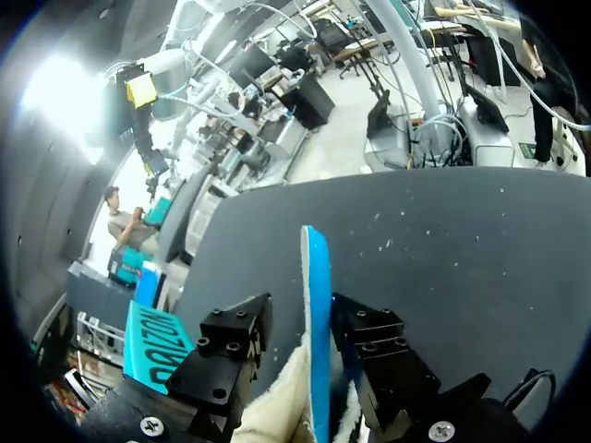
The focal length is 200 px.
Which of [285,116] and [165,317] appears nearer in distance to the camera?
[165,317]

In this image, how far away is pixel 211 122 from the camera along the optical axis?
3050 mm

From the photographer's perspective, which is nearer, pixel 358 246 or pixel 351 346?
pixel 351 346

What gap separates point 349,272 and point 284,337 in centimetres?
11.4

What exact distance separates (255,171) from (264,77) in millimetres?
1160

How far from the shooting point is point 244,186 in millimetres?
2342

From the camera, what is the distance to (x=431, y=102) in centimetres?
59.0

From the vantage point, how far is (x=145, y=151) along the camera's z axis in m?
0.176

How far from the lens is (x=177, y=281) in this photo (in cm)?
103.5

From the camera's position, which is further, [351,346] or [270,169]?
[270,169]

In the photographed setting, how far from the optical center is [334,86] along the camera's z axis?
7.960 feet

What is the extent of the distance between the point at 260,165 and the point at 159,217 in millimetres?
1579

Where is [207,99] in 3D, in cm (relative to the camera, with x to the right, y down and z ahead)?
(-83.0, -113.5, 131.2)

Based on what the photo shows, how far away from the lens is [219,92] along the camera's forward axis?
1490 mm

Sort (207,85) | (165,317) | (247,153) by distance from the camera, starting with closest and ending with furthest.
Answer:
(165,317) < (207,85) < (247,153)

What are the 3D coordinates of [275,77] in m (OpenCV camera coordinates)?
(-0.281, -1.663, 1.700)

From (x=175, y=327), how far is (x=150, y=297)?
0.901 m

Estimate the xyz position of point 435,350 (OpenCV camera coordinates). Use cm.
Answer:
(11.4, 10.4, 11.1)

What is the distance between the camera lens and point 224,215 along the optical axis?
1.699ft

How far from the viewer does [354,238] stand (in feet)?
0.728

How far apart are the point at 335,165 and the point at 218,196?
93.5cm

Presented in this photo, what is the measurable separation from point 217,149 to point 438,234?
12.724 ft

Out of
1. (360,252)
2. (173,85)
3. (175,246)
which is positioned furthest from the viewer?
(175,246)
